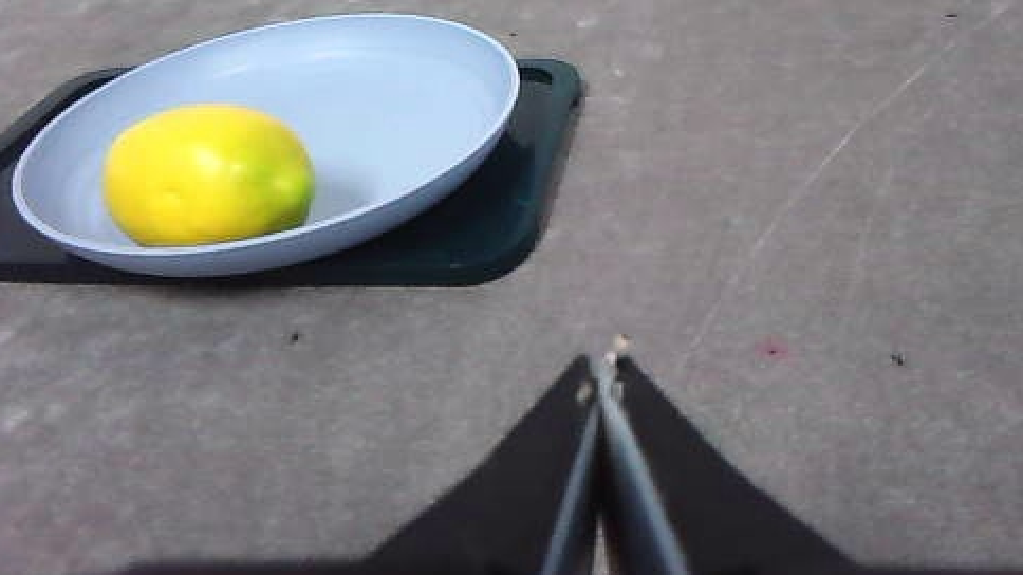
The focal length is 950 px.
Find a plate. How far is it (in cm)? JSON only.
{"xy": [400, 102], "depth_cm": 43.3}
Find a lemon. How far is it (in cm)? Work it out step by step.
Position in the image: (197, 172)
Endpoints: (209, 104), (209, 242)
Size in pixels = 242 - 104 = 138 px
True size: about 4.9 cm
Depth = focal length * true size / size in pixels = 950 * 4.9 / 138 = 33.7 cm
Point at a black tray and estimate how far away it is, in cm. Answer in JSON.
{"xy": [470, 239], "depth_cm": 35.3}
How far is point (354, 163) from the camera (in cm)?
40.4
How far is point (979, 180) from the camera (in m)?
0.36
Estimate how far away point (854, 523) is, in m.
0.24
